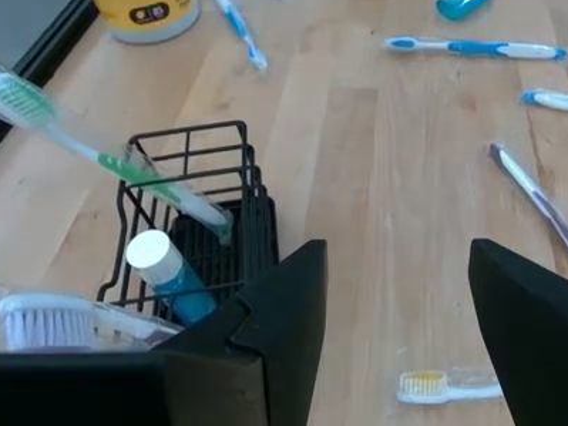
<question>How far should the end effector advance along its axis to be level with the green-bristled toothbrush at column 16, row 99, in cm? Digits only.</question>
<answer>9.8</answer>
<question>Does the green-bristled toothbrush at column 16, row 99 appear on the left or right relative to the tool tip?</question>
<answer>left</answer>
